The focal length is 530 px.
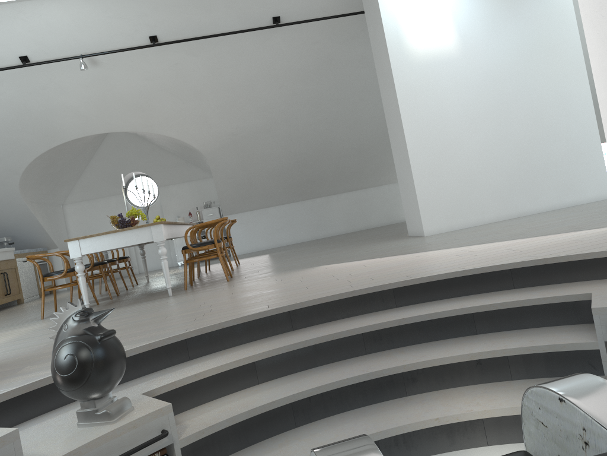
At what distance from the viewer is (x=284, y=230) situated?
11.8 m

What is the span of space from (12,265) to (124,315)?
229 inches

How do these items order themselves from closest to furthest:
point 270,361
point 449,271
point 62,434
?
1. point 62,434
2. point 270,361
3. point 449,271

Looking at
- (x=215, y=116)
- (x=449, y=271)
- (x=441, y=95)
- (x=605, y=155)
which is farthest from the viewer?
(x=605, y=155)

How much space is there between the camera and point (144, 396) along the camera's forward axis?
8.64 feet

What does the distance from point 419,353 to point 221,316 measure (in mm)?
1353

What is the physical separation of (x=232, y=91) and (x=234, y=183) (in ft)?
7.77

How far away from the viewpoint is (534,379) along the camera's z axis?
9.10 feet

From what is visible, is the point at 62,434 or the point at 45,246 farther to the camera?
the point at 45,246

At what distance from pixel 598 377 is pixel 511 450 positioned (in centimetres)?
119

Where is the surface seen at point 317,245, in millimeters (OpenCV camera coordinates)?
(252, 601, 9494)

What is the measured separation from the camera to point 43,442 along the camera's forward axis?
2244 millimetres

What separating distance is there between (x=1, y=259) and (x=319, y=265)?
6.19 m

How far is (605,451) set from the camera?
1.26 meters

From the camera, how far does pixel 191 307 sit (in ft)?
14.2

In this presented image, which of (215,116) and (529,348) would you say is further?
(215,116)

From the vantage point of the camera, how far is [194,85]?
876cm

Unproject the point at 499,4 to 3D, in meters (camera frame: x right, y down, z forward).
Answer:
(2.62, -2.77, 7.02)

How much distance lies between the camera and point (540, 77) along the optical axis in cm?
705

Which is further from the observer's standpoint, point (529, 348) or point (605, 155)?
point (605, 155)

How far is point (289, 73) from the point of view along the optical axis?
899 cm

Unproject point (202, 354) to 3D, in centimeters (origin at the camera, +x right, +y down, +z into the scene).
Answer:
(-63, 89, 327)

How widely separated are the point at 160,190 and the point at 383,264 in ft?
28.1
